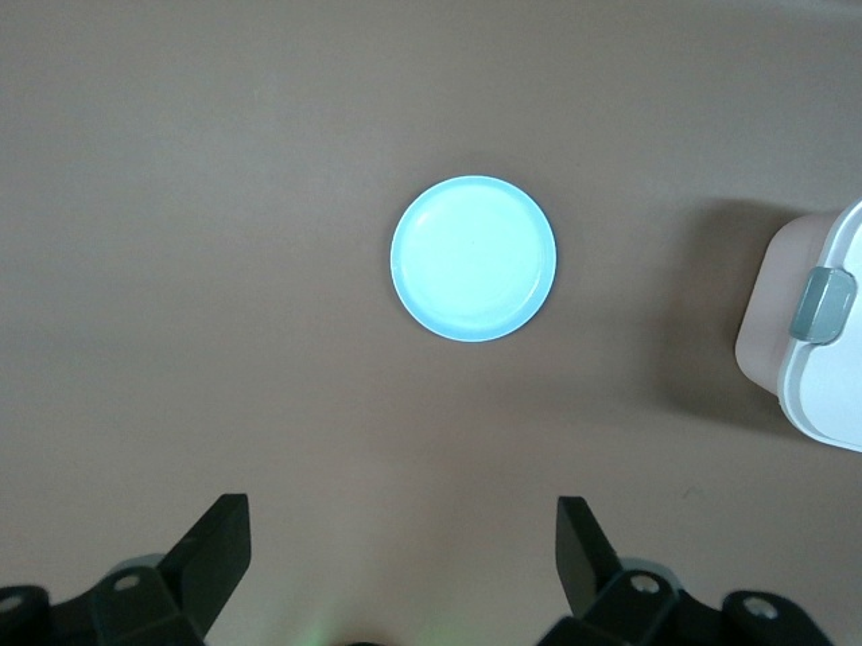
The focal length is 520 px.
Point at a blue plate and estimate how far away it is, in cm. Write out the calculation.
Location: (474, 252)
Edge pixels: (473, 176), (473, 341)
Span in the image = 341 - 176 = 165 px
Actual span ≈ 18.5 cm
Depth = focal length × actual span / span in the image = 520 × 18.5 / 165 = 58.3 cm
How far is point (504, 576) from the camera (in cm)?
67.7
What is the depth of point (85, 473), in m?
0.672
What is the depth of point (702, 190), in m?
0.582
